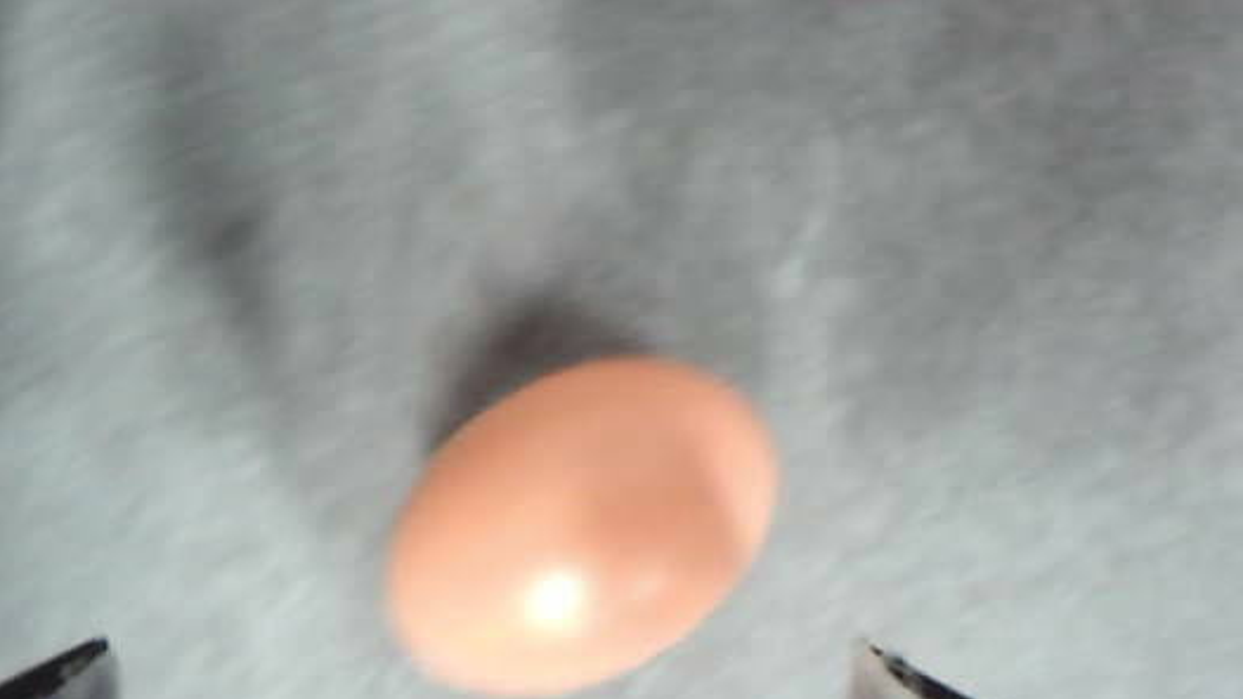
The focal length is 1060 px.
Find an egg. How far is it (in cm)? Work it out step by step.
Pixel: (589, 515)
Edge pixels: (398, 636), (759, 419)
Span in pixels = sqrt((759 - 398)**2 + (636 - 419)**2) = 421 px
Actual span ~ 5.9 cm
Distance from the camera = focal length * actual span / span in pixels = 1060 * 5.9 / 421 = 14.9 cm
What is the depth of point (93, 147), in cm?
16.9
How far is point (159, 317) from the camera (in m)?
0.174
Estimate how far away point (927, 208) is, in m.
0.160
